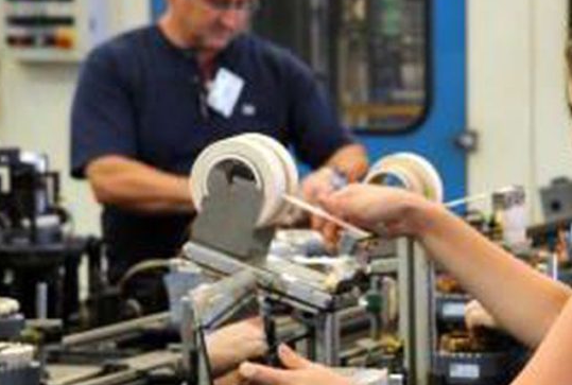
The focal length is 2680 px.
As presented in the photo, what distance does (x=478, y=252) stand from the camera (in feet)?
9.98

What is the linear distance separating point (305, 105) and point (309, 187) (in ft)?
6.92

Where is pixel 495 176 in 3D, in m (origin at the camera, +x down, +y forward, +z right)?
(-0.04, 6.57, 0.51)

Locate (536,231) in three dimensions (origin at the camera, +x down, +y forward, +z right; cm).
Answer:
(8, 518, 48)

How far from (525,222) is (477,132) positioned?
2411mm

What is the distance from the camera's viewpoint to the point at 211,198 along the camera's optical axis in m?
3.03

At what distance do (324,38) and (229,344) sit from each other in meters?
3.95

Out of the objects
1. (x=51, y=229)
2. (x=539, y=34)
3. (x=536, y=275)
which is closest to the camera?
(x=536, y=275)

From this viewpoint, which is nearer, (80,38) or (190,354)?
(190,354)

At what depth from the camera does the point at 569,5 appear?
6.43 m

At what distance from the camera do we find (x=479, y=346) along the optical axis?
10.4 feet

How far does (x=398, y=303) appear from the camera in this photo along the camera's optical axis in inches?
139

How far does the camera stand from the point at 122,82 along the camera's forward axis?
537cm

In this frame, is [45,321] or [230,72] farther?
[230,72]

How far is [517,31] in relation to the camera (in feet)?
21.2

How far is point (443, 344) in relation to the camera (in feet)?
10.7

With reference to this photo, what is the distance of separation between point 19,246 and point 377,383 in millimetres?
1881

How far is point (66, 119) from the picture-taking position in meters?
7.36

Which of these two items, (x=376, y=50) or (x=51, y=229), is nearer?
(x=51, y=229)

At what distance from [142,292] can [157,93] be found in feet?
2.44

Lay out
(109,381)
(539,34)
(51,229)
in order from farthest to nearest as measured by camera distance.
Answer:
(539,34)
(51,229)
(109,381)

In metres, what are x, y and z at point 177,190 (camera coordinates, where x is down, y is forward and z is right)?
(0.00, 5.11, -0.21)

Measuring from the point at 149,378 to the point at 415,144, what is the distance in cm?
321
